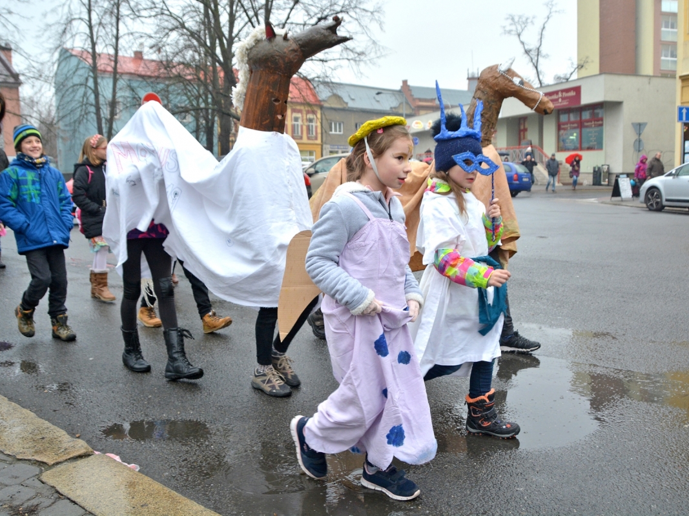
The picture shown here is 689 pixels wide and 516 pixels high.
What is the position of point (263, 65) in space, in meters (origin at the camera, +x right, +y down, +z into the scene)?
(-0.50, -1.19, 4.04)

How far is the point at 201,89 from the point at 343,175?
23.7 meters

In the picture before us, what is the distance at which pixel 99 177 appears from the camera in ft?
22.3

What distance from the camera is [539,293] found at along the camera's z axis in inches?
285

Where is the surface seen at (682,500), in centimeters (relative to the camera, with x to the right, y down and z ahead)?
(143, 103, 279)

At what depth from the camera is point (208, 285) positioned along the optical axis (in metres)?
4.18

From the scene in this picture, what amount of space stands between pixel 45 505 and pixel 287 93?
8.73ft

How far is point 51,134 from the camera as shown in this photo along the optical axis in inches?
1116

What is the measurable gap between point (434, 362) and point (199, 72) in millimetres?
24597

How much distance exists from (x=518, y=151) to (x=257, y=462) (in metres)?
38.2

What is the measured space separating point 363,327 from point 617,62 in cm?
5227

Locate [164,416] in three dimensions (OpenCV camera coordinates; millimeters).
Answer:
(-1062, 937, 3861)

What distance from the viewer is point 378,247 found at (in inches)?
110

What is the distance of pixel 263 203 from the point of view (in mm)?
3931

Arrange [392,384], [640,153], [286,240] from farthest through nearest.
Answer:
[640,153] > [286,240] > [392,384]

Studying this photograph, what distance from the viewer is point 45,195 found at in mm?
5353

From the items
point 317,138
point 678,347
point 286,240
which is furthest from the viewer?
point 317,138

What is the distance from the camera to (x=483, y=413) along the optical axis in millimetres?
3491

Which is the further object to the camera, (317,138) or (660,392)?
(317,138)

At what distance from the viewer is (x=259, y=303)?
4.05m

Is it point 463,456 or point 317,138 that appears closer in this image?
point 463,456

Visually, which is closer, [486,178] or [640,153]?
[486,178]

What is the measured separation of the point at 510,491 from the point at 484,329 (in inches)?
33.6
